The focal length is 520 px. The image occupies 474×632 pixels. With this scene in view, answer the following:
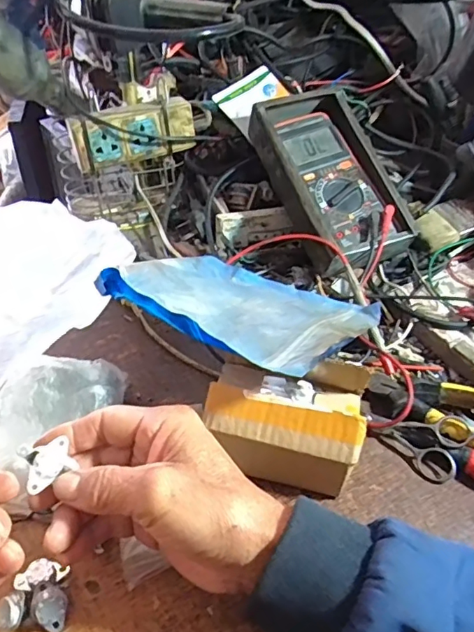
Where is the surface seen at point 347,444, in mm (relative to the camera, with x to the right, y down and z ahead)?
(73, 86, 348)

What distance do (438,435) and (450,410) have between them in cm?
4.8

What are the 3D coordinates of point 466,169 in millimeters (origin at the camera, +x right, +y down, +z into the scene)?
(292, -186, 663)

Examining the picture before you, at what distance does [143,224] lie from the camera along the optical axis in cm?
67.0

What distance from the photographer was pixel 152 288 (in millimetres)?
434

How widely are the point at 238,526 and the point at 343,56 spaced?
81.5cm

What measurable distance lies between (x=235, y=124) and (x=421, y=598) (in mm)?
550

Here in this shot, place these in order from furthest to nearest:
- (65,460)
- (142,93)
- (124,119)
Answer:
(142,93), (124,119), (65,460)

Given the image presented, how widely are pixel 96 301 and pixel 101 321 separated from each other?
74 mm

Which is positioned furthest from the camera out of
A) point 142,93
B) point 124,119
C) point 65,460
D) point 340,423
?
point 142,93

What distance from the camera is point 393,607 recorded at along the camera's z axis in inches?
9.47

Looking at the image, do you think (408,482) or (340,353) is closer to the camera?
(408,482)

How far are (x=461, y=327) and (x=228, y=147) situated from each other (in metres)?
0.37

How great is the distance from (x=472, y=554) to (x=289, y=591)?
0.337 feet

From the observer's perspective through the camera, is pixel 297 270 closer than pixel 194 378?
No

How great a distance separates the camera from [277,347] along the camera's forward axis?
37.1cm

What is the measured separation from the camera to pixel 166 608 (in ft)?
1.04

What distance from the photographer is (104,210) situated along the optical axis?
65.4cm

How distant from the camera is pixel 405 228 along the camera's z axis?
561 mm

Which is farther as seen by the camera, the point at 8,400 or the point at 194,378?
the point at 194,378

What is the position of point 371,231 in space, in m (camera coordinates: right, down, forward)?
(0.141, -0.088, 0.545)

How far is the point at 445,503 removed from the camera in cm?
38.0

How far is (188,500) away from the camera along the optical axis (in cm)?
26.6
